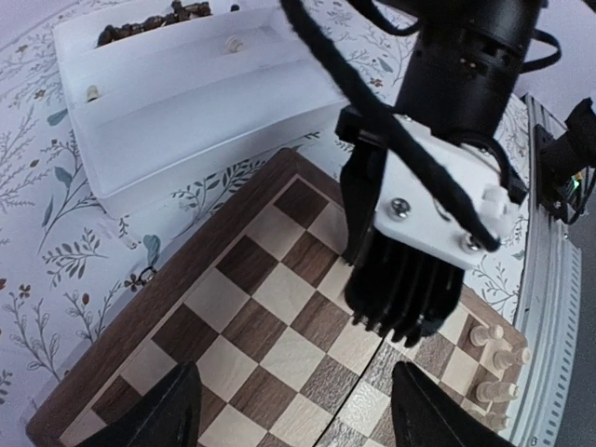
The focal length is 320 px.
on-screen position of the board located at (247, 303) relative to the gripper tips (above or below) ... above
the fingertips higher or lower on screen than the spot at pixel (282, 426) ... higher
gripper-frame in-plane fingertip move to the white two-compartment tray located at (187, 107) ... 10.2 centimeters left / 6.4 centimeters up
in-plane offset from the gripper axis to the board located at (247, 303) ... 3.0 centimeters left / 4.2 centimeters down
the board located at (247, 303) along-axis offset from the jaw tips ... 8.8 centimeters
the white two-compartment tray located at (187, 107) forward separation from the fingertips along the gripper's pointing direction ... 23.0 centimeters
